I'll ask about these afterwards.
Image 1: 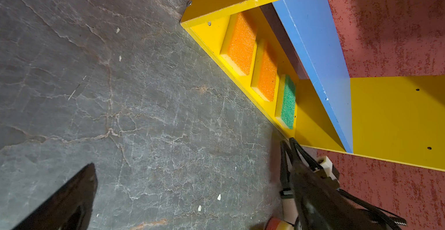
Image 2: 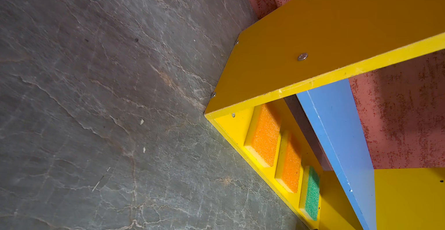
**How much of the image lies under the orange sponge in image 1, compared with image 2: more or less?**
More

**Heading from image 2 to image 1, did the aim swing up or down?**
Down

